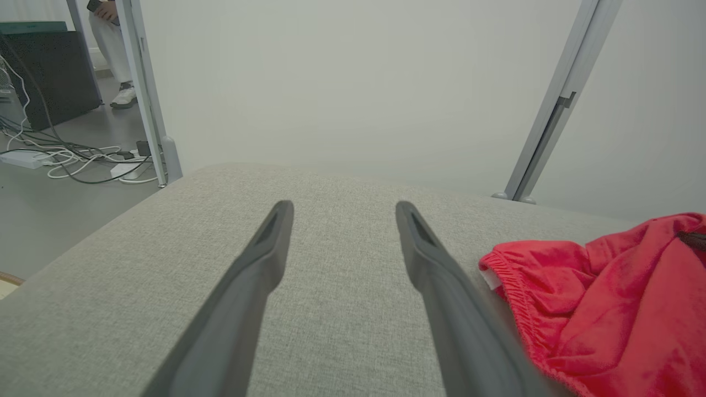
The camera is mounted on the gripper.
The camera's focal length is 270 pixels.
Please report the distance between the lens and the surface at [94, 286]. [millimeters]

218 millimeters

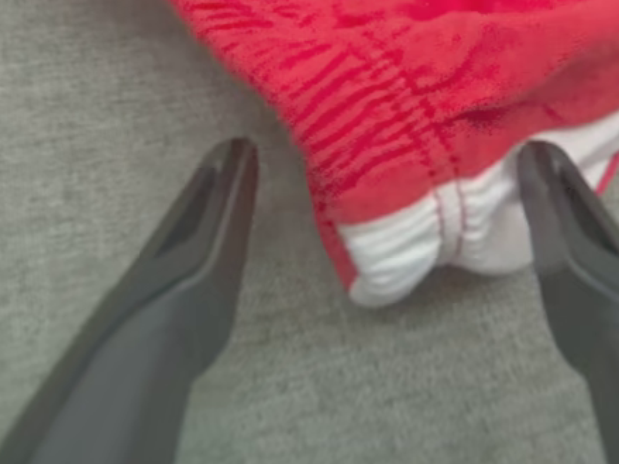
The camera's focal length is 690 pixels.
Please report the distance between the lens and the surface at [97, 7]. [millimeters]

147 millimeters

